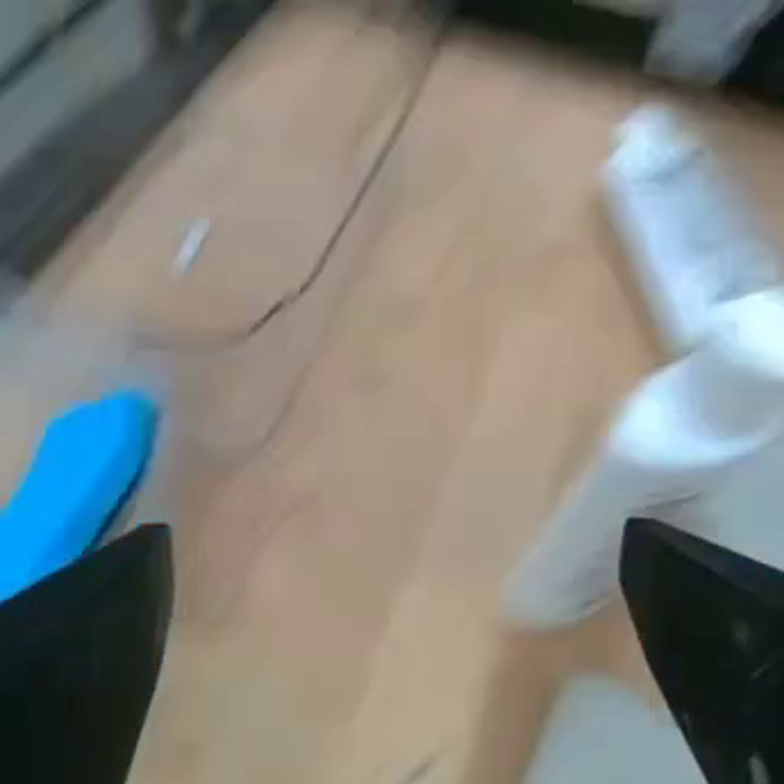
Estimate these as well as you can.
Which side would I find the white bottle at (735, 396) on relative to my fingers, left or right?

right

How far should the end effector advance along its axis to be level with the white bottle at (735, 396), in meters? No need to be exact.

approximately 0.08 meters

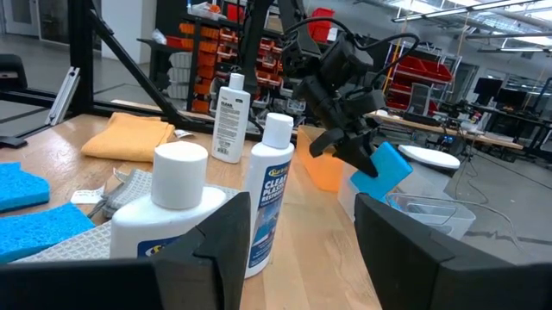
Which side would I find the white cap at (279, 126) on relative to my fingers, left or right?

left

How far should the end effector advance along its axis to be level with the white bottle at (158, 218), in meters? No need to be exact.

approximately 0.02 meters

